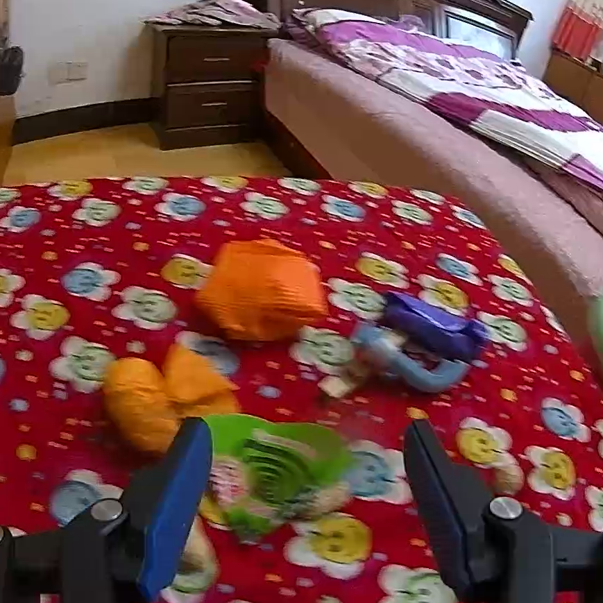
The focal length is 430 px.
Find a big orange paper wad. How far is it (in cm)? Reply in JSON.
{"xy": [258, 289], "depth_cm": 24.5}
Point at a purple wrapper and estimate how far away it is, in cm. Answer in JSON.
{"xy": [431, 324], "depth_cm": 26.3}
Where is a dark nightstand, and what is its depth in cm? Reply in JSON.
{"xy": [207, 80], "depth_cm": 142.6}
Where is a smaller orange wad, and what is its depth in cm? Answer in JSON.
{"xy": [148, 407], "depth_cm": 18.5}
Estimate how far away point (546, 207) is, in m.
0.787
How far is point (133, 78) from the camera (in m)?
1.543
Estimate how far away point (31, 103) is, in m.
1.372
